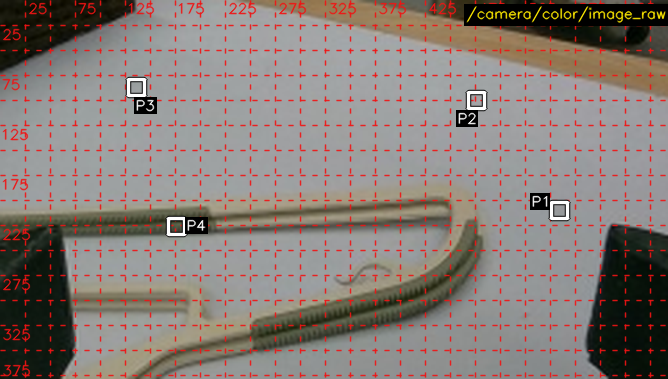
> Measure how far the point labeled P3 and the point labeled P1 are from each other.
29.8 cm
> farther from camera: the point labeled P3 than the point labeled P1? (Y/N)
Y
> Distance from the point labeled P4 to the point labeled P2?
21.6 cm
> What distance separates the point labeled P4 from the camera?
29.3 cm
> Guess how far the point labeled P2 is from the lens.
38.9 cm
